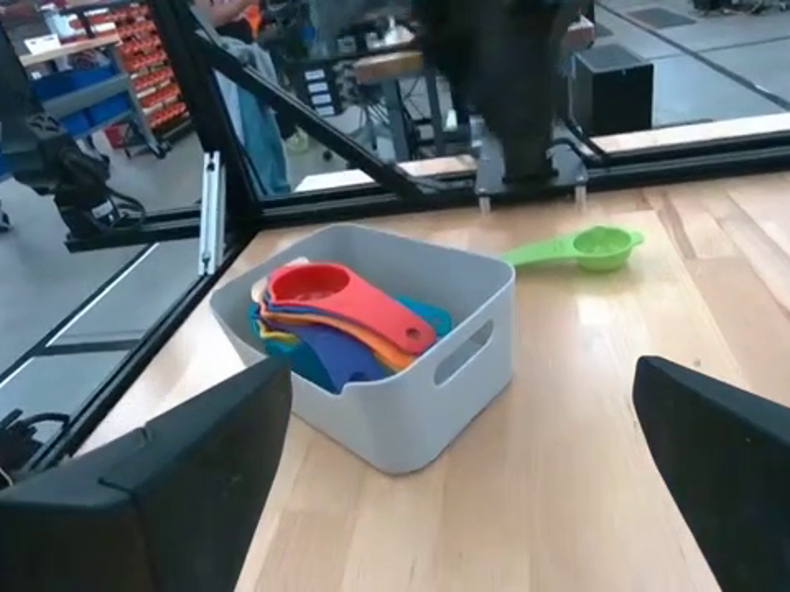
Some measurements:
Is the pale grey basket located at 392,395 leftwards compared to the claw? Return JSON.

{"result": true}

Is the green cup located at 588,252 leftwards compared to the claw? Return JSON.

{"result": false}

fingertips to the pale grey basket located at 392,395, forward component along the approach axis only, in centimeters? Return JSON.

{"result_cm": 14.8}

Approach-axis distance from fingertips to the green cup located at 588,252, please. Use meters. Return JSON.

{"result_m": 0.356}

